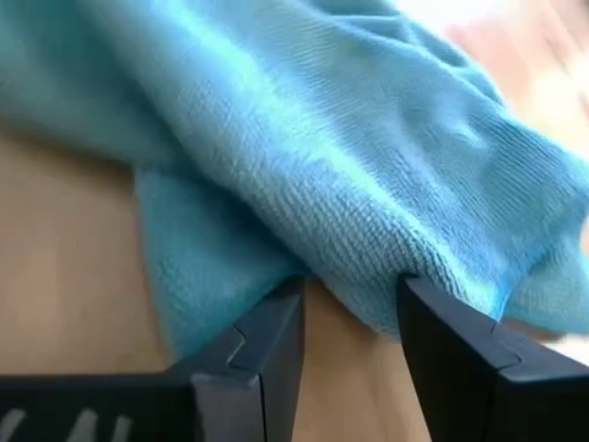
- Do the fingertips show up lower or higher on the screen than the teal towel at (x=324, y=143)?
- lower
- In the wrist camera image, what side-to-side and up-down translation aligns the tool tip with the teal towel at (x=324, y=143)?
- 0.3 inches left and 1.4 inches up
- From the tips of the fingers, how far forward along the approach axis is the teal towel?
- 1.3 inches
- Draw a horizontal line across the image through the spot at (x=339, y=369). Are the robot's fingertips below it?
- no
